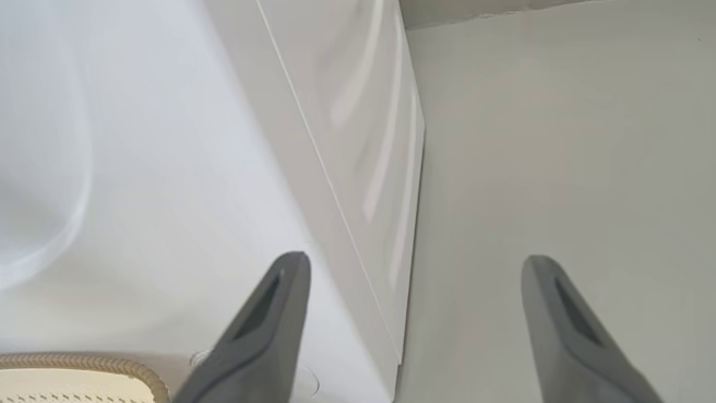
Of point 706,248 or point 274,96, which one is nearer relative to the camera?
point 274,96

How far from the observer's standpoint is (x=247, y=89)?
9.67 inches

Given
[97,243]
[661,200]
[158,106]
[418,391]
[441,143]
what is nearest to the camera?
[158,106]

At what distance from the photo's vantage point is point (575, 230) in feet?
1.770

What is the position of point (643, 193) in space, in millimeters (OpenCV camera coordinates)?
(308, -8, 550)

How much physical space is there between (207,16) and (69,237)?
19.4 centimetres

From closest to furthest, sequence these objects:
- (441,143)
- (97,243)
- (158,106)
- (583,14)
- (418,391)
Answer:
(158,106) < (97,243) < (418,391) < (441,143) < (583,14)

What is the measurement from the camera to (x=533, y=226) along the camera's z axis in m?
0.561

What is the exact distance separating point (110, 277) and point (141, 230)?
0.064 m

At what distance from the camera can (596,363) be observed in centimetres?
7.4

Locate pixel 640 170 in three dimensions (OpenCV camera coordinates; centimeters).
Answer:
(31.8, -3.4, 57.4)

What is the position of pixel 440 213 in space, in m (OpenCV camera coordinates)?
(0.096, 0.014, 0.611)

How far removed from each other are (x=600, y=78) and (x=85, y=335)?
0.681 metres

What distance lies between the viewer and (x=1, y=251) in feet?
1.273

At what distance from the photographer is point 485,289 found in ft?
1.706

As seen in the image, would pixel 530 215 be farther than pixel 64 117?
Yes

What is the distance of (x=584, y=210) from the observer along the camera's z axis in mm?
558

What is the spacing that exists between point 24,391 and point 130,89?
363 mm

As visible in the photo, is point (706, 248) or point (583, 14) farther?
point (583, 14)

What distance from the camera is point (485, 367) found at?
0.463m

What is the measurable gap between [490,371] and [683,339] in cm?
16.3

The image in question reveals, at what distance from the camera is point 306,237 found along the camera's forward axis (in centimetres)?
30.3

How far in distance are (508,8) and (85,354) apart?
2.592ft
